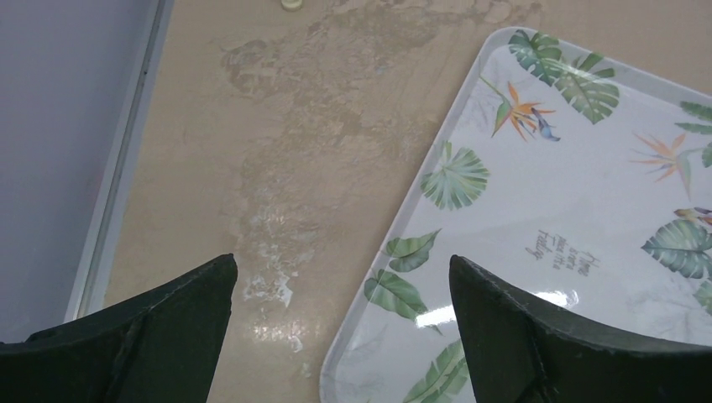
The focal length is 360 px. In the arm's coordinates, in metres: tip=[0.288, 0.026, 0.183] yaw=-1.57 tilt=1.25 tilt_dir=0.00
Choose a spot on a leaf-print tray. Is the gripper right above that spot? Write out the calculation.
Leaf-print tray: pixel (559, 192)
Where the gripper would land: (349, 311)
Offset right in the image ≈ 0.198 m
Offset up in the image ≈ 0.111 m
Image right, in the arm's axes = (cos(yaw), sin(yaw)) = (cos(-1.57), sin(-1.57)) = (0.001, -1.000)
Image up, in the arm's axes = (-sin(yaw), cos(yaw)) = (1.000, 0.001)
Move = offset right × image right + offset up × image up = 0.198 × (0.001, -1.000) + 0.111 × (1.000, 0.001) = (0.111, -0.198) m
Target = tip + move = (0.288, 0.026) + (0.111, -0.198) = (0.399, -0.172) m
Length of the move = √(0.111² + (-0.198)²) = 0.227 m
Lined up (within 0.02 m)? 0.227 ≥ 0.02, so no
